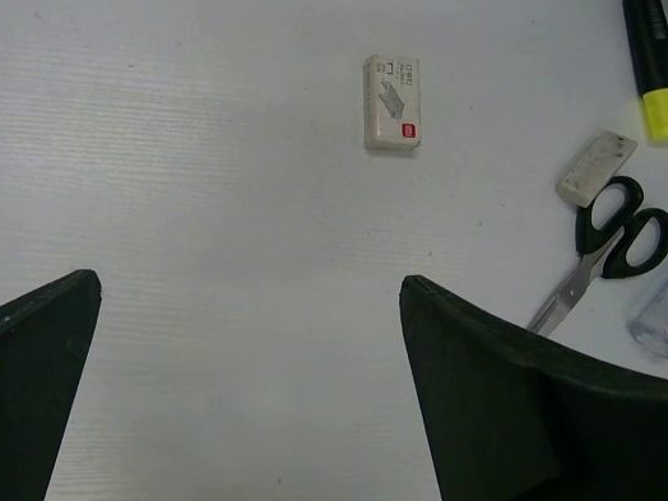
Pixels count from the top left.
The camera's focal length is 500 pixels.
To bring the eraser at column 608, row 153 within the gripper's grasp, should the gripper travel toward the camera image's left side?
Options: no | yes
no

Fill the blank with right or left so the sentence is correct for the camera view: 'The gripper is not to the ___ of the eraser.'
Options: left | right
right

